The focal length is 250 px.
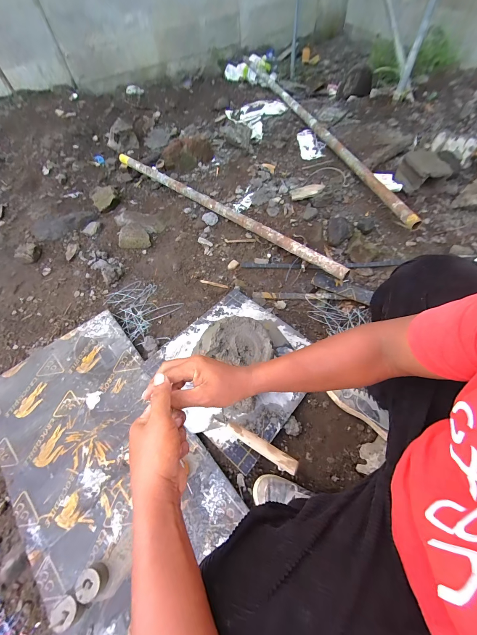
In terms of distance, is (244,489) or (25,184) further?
(25,184)

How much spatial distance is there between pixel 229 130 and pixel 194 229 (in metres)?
0.804

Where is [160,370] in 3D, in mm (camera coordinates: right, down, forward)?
(-115, 79, 369)

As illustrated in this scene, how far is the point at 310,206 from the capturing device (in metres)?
1.244

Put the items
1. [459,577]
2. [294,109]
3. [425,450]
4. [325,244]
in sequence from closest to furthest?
[459,577]
[425,450]
[325,244]
[294,109]

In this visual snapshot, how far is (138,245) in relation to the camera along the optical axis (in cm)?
106.5

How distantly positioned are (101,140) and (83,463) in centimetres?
184.4

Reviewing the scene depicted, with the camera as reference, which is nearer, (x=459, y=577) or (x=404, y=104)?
(x=459, y=577)

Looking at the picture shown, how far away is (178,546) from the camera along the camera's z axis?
0.239 metres

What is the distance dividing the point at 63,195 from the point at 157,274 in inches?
34.47

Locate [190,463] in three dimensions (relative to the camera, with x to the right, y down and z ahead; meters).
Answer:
(-0.122, 0.374, 0.637)

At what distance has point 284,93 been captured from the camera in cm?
184.6

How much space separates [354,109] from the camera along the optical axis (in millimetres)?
1916

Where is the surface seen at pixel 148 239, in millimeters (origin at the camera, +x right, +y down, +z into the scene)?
(-385, -335, 1067)

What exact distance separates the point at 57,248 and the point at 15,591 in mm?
1104

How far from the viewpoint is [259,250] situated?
1.120 m

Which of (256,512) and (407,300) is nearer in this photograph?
(256,512)

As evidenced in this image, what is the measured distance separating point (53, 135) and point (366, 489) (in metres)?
2.308

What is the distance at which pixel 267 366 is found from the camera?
38.3 centimetres

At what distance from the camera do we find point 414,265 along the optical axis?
1.345ft

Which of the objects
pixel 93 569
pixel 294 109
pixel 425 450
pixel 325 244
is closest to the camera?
pixel 425 450

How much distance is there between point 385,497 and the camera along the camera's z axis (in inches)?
14.08

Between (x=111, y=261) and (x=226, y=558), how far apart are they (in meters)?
1.062
